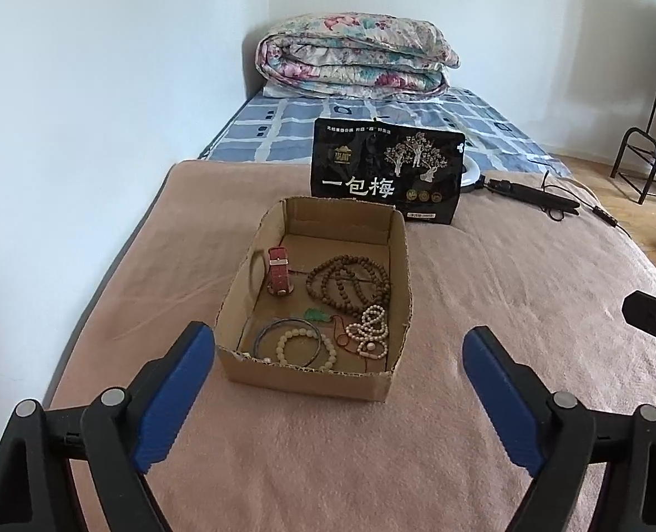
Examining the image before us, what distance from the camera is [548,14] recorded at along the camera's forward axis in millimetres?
1160

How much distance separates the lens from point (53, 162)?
291 mm

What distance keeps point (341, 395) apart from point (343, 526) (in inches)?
4.86

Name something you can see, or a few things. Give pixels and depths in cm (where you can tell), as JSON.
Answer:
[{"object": "pale bead bracelet", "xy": [306, 348]}, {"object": "red watch", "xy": [279, 270], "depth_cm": 37.3}, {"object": "dark bangle", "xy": [267, 334]}, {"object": "open cardboard box", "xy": [392, 267]}, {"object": "folded floral quilt", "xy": [356, 57], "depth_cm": 104.6}, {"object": "white pearl strand", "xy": [371, 328]}]

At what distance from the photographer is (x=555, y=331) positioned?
0.37m

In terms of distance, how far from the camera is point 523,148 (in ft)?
2.91

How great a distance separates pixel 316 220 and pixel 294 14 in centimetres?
138.7

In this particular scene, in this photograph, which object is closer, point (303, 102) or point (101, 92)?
point (101, 92)

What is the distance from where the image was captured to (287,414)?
0.30 metres

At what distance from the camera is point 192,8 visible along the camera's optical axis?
55.5cm

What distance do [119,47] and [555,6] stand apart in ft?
6.62

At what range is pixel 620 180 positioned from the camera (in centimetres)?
151.7

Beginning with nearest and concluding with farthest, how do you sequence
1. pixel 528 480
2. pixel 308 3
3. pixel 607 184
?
pixel 528 480, pixel 308 3, pixel 607 184

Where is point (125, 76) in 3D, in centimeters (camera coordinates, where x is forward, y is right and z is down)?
(39.9, -31.8, -28.4)

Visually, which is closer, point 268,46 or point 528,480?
point 528,480

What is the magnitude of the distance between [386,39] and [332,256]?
0.93m

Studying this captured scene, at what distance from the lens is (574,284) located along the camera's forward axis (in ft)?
1.40

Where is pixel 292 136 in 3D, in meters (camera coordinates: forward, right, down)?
(0.837, -0.092, -0.335)
